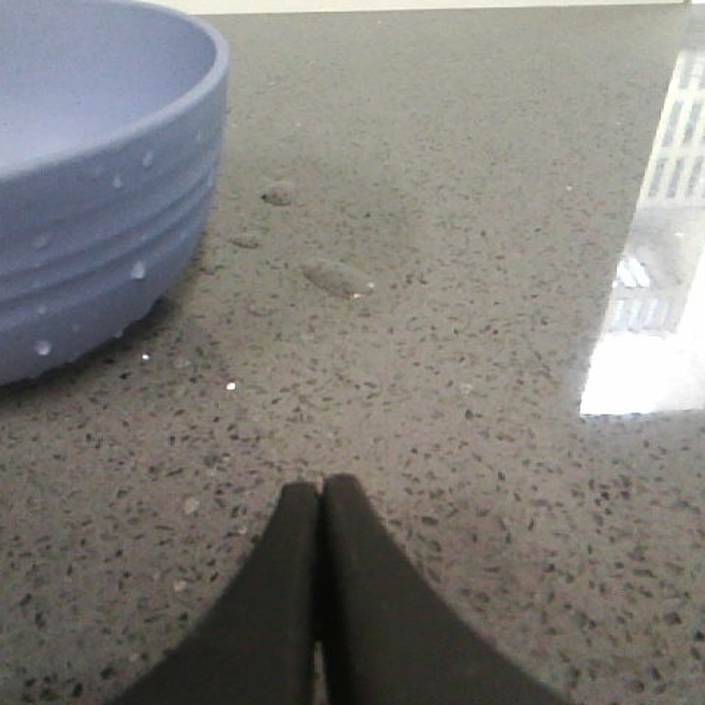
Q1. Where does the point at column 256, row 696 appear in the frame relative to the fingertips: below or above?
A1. Below.

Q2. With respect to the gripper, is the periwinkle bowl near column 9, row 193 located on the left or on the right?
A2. Left.

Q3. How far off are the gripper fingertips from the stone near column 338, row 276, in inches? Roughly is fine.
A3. 5 inches.

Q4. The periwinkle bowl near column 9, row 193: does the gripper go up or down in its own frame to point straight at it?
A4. Up.

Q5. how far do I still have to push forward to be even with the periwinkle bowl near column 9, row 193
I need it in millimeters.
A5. 27 millimeters.

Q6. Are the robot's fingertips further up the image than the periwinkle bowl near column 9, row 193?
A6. No.

